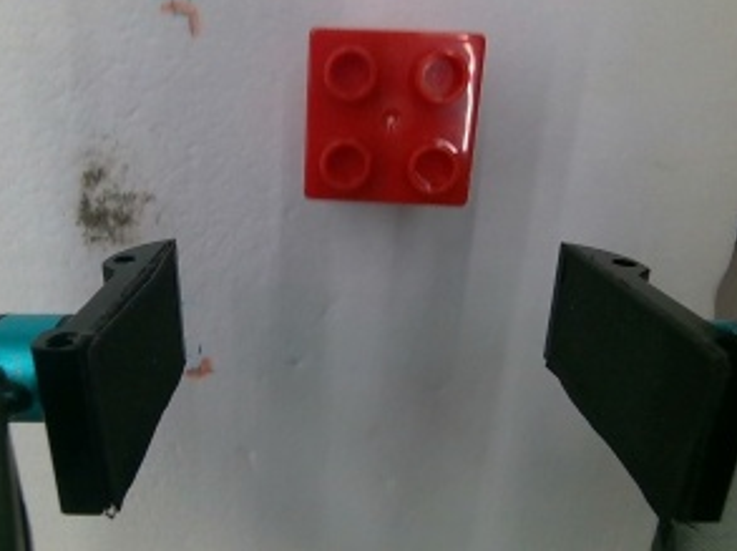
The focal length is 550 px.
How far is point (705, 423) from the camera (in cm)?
6.7
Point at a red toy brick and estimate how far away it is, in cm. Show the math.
Pixel: (393, 114)
Edge pixels: (389, 203), (397, 32)
Apparent span = √((397 − 389)² + (203 − 32)²) = 171 px
Actual span ≈ 3.0 cm
Depth = focal length × actual span ÷ apparent span = 550 × 3.0 ÷ 171 = 9.6 cm
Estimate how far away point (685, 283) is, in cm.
14.5
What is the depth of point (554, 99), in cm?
13.4
